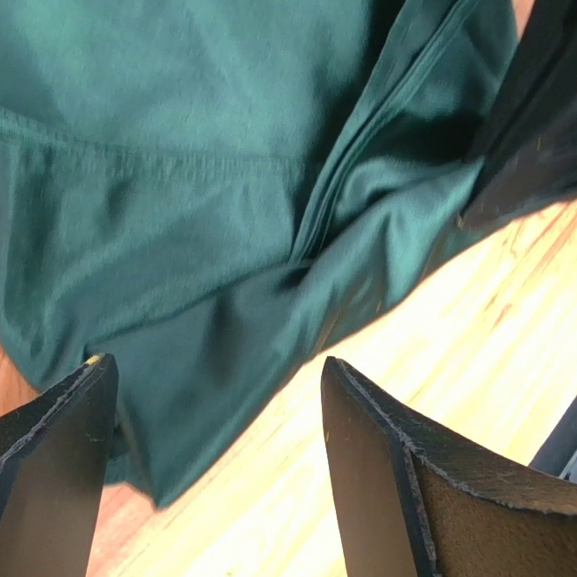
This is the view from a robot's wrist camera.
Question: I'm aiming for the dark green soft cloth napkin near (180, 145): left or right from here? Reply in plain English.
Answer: Easy: left.

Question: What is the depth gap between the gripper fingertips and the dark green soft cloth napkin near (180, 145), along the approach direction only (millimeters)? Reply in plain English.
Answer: Estimated 87mm.

